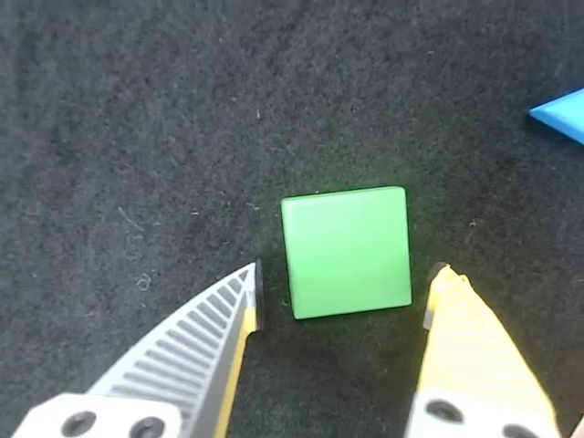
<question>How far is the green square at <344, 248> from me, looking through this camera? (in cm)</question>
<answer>Roughly 12.6 centimetres.</answer>
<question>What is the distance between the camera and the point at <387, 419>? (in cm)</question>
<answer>Roughly 14.4 centimetres.</answer>
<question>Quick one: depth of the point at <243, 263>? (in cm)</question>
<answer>Close to 13.5 centimetres.</answer>
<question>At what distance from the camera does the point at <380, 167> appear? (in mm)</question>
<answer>Roughly 135 millimetres from the viewpoint.</answer>
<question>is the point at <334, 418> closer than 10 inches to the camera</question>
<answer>yes</answer>
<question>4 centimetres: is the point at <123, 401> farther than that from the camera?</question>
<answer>yes</answer>
